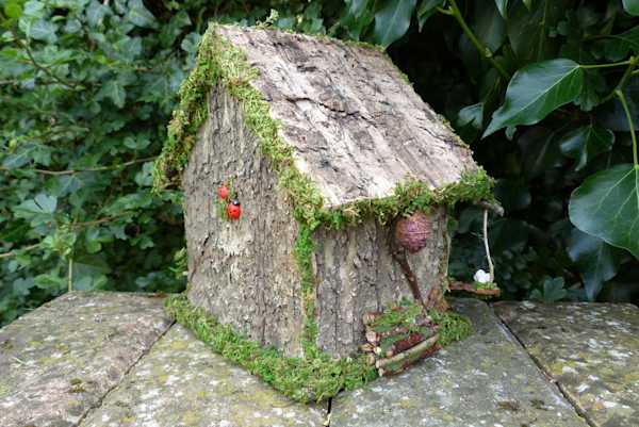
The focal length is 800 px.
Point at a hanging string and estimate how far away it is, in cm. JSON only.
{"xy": [487, 247], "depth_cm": 57.5}
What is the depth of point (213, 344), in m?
0.582
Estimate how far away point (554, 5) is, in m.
0.630
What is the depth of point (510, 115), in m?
0.559
